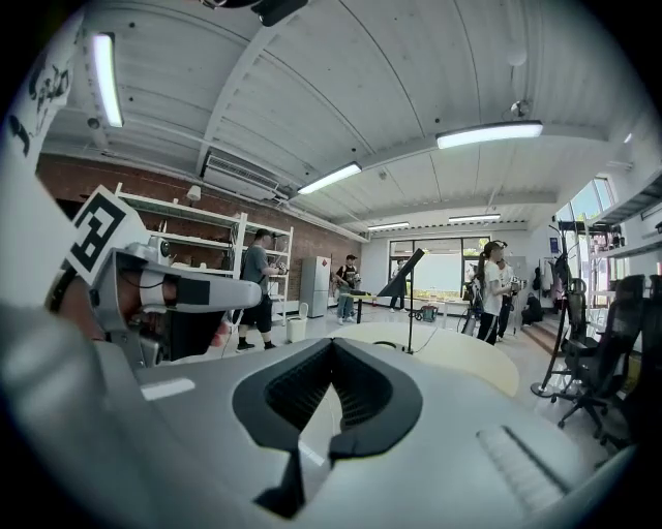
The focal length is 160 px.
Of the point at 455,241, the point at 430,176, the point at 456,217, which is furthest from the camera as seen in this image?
the point at 455,241

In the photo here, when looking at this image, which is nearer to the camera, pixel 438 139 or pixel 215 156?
pixel 438 139

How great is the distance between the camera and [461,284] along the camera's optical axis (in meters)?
3.59

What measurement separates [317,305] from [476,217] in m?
3.67

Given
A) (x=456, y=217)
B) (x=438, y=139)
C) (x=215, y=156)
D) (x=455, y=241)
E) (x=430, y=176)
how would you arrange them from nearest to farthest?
(x=438, y=139)
(x=215, y=156)
(x=430, y=176)
(x=456, y=217)
(x=455, y=241)

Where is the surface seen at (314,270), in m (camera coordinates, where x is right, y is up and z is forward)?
(-0.383, -0.163, 3.243)

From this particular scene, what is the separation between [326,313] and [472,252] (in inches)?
167.79

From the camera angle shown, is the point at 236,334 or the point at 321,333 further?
the point at 321,333

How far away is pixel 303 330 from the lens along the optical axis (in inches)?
76.65

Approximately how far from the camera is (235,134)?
142.2 centimetres

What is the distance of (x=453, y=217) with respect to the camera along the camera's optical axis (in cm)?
262.6

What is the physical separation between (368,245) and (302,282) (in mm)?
2919

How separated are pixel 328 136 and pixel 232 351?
108.91 inches

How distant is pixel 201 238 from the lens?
2.08 metres

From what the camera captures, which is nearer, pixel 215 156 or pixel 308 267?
pixel 215 156

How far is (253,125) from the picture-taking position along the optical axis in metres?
1.33

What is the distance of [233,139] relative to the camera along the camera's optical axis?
4.927 feet

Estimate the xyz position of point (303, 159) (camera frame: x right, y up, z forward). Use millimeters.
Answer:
(-423, 1469, 1976)

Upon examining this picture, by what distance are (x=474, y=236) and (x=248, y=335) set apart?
5560 mm

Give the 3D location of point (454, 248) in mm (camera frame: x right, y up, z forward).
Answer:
(3457, 397, 3801)

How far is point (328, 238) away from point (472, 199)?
3.45 meters

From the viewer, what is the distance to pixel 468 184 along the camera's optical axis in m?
1.93

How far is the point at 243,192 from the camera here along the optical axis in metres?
2.42
